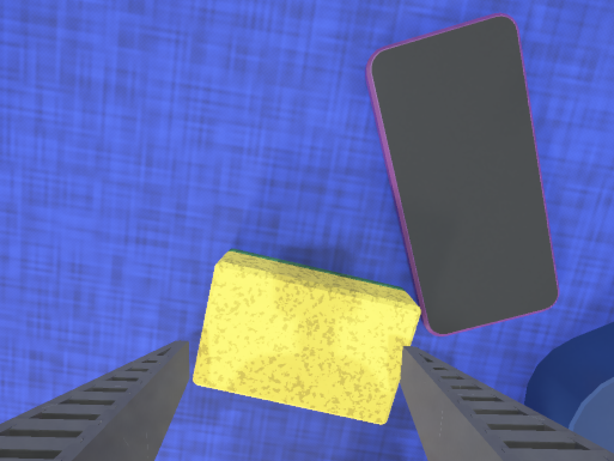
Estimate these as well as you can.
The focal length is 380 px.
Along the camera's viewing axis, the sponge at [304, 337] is 0.172 m out.
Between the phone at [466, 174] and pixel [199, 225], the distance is 0.133 m.
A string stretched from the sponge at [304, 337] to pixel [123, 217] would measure 0.109 m.
